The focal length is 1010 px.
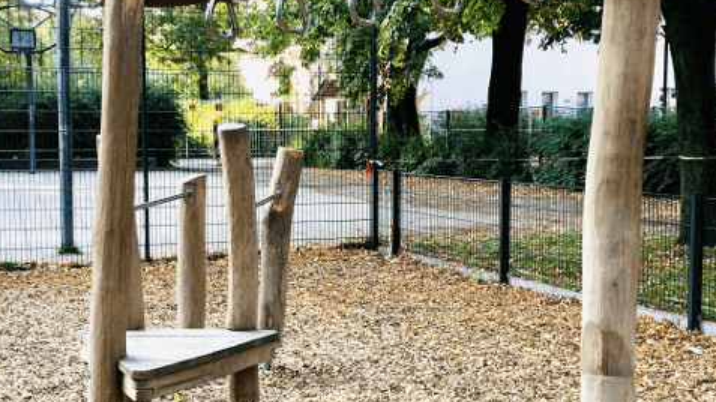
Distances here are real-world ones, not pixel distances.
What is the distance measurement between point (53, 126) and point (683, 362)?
11918 mm

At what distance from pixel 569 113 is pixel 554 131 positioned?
37.2 ft

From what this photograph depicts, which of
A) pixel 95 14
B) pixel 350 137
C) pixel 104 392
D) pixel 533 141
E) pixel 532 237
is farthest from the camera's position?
pixel 533 141

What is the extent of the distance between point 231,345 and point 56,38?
7.25 meters

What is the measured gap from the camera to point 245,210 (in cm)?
496

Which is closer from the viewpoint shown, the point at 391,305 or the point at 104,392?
the point at 104,392

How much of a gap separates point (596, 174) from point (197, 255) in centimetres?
268

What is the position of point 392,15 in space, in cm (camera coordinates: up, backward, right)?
(193, -1049, 36)

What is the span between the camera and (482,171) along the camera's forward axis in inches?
764

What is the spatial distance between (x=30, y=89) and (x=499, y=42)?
1322cm

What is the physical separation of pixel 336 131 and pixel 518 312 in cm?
444

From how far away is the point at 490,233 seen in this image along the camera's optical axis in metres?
10.1

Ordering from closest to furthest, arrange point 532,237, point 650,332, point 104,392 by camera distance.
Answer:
point 104,392
point 650,332
point 532,237

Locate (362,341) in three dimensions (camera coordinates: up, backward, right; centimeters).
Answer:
(-98, -700, 3)

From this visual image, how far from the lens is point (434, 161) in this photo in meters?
19.6

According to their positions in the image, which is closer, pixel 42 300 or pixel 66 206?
pixel 42 300

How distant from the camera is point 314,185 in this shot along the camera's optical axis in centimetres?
1138

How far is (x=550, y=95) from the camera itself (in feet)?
120

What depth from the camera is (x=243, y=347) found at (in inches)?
176

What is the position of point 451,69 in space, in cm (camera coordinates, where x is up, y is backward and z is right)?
(497, -3812, 352)

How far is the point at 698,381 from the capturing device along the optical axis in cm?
588

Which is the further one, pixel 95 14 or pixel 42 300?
pixel 95 14

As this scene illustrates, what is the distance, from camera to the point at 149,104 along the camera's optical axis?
36.1 ft
